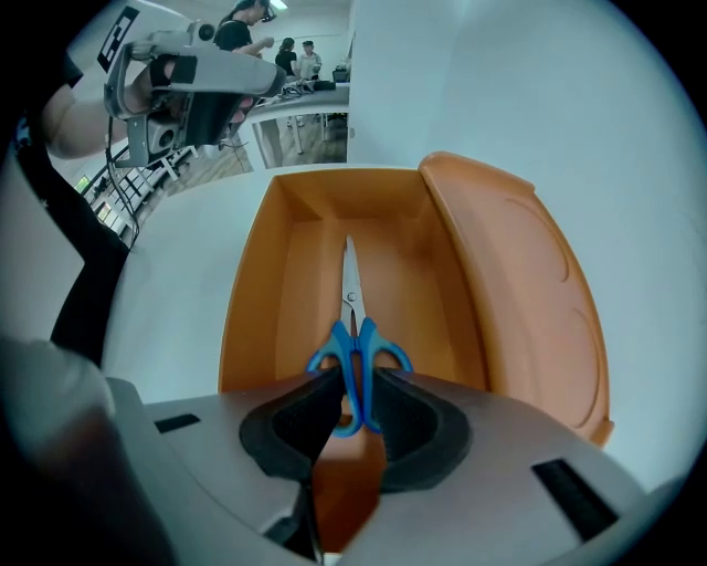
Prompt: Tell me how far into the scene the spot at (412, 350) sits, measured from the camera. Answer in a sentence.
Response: The range from the camera to the spot at (412, 350) is 121 mm.

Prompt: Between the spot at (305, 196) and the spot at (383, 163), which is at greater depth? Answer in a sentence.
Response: Given the spot at (305, 196) and the spot at (383, 163), the farther one from the lens is the spot at (383, 163).

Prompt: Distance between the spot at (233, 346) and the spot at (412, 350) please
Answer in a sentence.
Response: Measured point to point, the spot at (233, 346) and the spot at (412, 350) are 121 mm apart.

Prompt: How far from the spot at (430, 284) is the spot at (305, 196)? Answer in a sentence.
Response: The distance from the spot at (305, 196) to the spot at (430, 284) is 141 mm.

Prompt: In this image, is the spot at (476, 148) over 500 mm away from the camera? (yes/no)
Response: no

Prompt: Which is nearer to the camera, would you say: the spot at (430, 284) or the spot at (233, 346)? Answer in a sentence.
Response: Between the spot at (430, 284) and the spot at (233, 346), the lens is nearest to the spot at (233, 346).

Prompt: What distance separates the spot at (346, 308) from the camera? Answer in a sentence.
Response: The range from the camera to the spot at (346, 308) is 129 mm.

